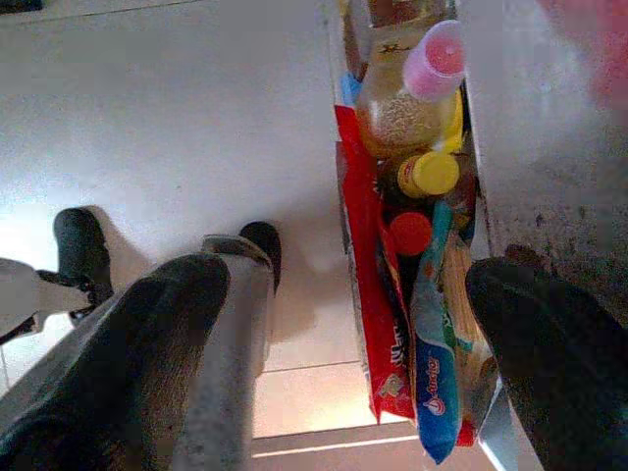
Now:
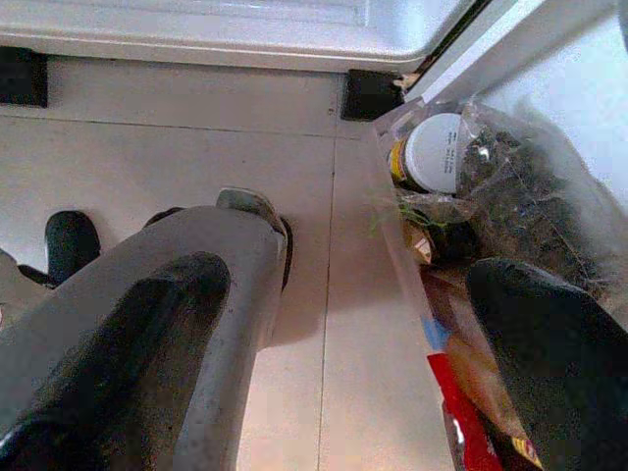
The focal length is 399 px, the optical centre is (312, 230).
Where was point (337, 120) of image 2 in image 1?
out of view
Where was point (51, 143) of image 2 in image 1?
[48, 49]
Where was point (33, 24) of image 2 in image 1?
out of view
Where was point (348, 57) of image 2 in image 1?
out of view
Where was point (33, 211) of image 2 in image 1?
[47, 117]
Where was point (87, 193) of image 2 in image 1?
[91, 91]
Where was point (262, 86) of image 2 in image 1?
out of view
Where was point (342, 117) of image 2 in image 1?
out of view
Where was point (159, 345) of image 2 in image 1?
on the gripper
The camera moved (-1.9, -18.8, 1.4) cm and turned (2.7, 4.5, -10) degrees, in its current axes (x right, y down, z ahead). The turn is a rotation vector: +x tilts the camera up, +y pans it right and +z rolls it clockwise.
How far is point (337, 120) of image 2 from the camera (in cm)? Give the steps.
In image 1: out of view, so can't triangulate
Depth ≈ 57.6 cm
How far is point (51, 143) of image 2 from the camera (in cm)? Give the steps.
In image 1: (48, 49)
Lens distortion: small
With the camera's turn undone = (48, 49) rotated by (-2.7, -4.5, 10) degrees = (43, 15)
Parallax in y = 15 - 143 = -128 px
Pixels from centre = 15 - 230 = -215 px
Depth = (focal length * move down - pixels from centre * move ahead) / parallax = (399 * (-18.8) - (-215) * 1.4) / (-128) = (-7501.2 - (-301)) / (-128) = -7200.2 / (-128) = 56.3 cm
